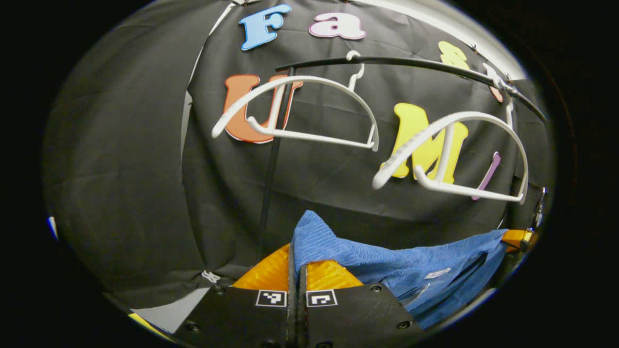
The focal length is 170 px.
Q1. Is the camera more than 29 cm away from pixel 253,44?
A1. yes

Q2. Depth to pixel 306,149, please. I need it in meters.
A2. about 0.548 m

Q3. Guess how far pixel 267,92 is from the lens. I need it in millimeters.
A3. about 521 mm

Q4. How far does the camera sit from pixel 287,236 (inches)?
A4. about 24.6 in

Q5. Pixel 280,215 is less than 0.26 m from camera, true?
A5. no

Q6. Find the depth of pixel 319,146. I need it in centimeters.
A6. about 54.2 cm

